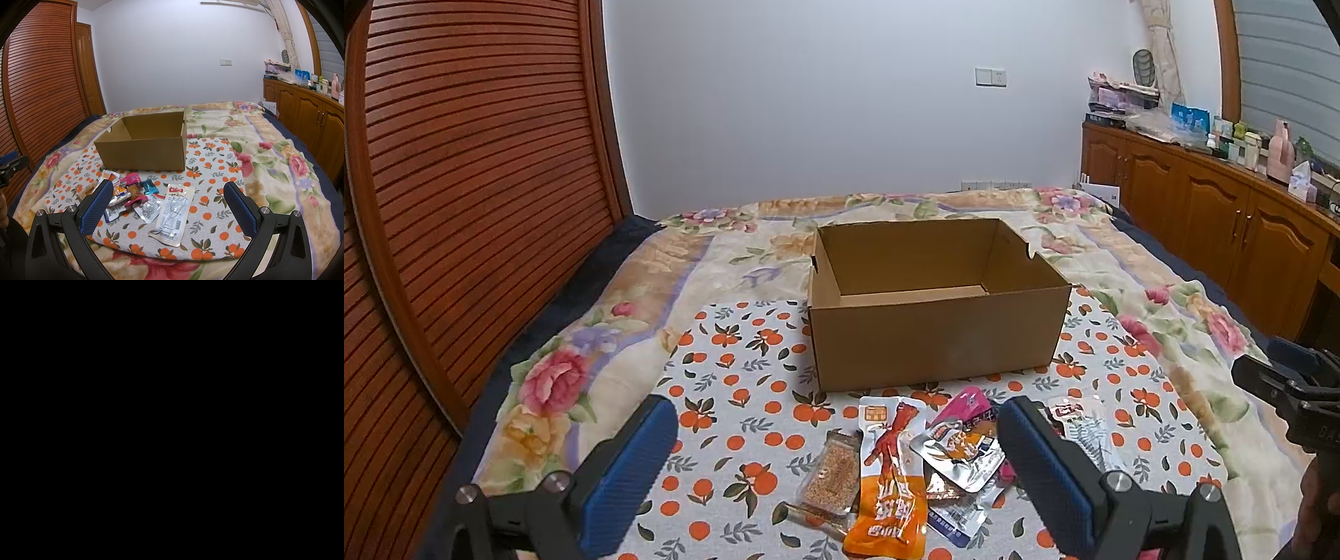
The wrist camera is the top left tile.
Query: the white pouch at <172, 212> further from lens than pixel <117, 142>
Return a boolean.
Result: False
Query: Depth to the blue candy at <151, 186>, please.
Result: 0.36 m.
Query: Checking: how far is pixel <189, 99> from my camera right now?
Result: 1.82 m.
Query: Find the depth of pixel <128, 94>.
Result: 1.90 m.
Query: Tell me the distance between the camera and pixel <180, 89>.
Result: 1.77 m.
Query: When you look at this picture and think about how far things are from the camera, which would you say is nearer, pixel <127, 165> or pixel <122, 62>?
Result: Pixel <127, 165>.
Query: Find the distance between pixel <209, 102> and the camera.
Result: 1.79 m.
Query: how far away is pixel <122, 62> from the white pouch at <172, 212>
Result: 2.06 m.
